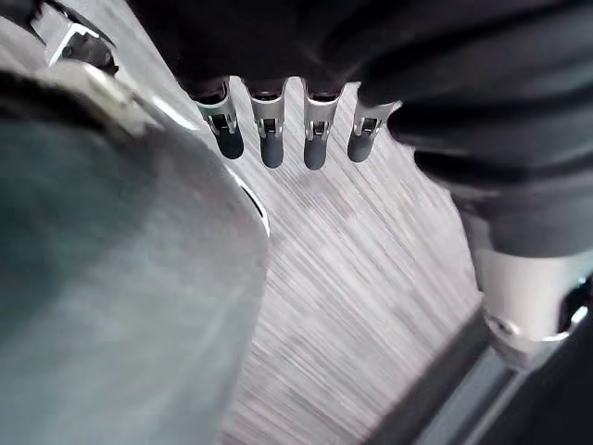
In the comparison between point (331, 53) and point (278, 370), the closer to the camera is point (331, 53).
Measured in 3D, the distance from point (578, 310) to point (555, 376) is 112.0cm.
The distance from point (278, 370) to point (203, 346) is 64.8cm.
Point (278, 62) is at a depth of 7.6cm.
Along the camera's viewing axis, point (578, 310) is 8.5cm out.
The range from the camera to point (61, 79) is 11.0cm.
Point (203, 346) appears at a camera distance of 10.9cm.
